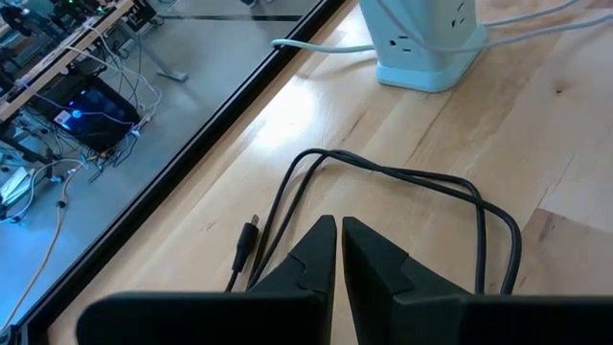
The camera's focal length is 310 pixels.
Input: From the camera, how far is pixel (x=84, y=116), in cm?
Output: I'd say 249.0cm.
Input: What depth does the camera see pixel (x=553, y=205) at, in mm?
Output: Maybe 179mm.
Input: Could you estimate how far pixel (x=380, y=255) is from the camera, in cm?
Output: About 7.4cm.
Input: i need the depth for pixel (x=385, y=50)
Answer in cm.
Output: About 27.8cm from the camera.
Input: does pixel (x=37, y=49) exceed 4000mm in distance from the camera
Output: no
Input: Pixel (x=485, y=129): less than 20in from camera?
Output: yes
